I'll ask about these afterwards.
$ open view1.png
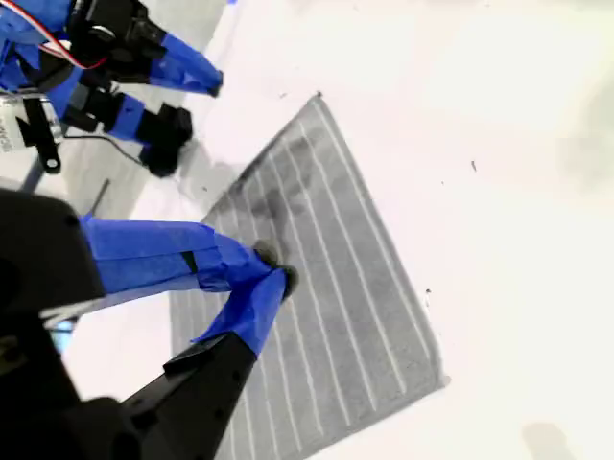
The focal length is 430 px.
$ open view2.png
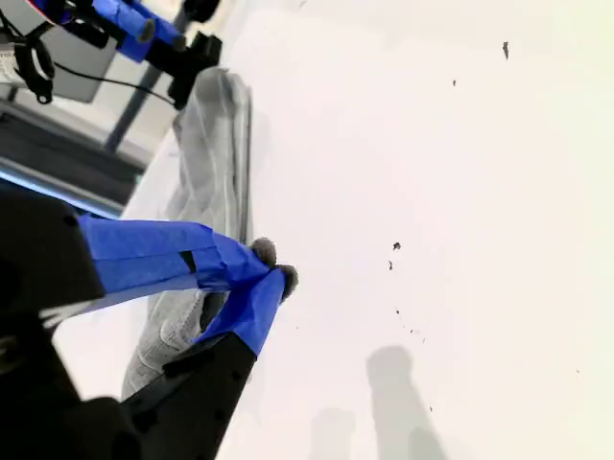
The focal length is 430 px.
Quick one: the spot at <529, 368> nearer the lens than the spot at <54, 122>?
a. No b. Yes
b
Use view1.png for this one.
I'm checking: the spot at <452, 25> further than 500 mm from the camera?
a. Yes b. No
b
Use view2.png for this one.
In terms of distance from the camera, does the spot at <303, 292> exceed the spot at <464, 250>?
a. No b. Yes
b
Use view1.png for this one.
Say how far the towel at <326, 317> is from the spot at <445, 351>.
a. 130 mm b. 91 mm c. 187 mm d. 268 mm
b
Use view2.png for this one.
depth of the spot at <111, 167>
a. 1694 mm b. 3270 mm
a
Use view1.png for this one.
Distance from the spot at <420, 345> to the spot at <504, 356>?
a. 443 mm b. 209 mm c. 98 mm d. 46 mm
d
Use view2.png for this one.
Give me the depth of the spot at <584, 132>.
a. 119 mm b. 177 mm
a
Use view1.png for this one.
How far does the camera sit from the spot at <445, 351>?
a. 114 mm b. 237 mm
b
